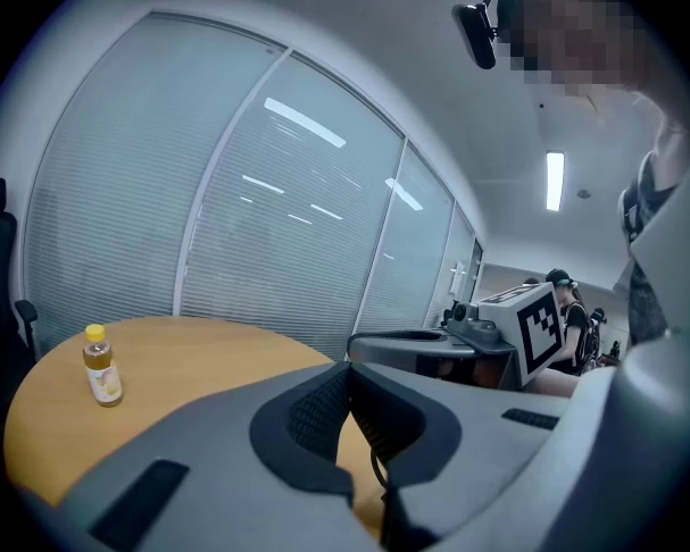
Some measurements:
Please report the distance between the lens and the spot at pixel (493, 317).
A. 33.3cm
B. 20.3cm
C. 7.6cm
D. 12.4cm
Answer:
D. 12.4cm
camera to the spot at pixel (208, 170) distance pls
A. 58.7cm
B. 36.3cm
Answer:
A. 58.7cm
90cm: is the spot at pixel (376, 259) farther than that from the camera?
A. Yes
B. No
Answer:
A. Yes
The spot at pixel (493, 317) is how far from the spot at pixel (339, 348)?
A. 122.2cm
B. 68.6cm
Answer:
A. 122.2cm
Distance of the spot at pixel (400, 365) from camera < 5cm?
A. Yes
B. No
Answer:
B. No
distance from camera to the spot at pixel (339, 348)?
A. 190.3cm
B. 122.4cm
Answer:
B. 122.4cm
